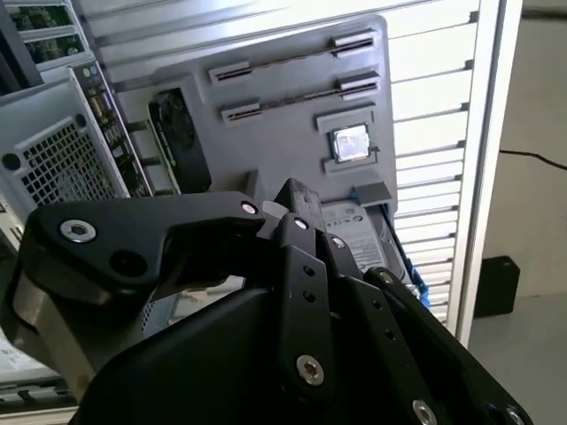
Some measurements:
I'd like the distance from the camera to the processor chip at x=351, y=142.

Close to 34.4cm.

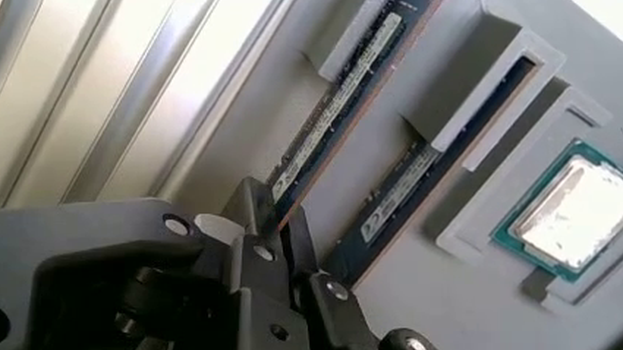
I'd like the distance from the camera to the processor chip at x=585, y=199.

Close to 17.2cm.

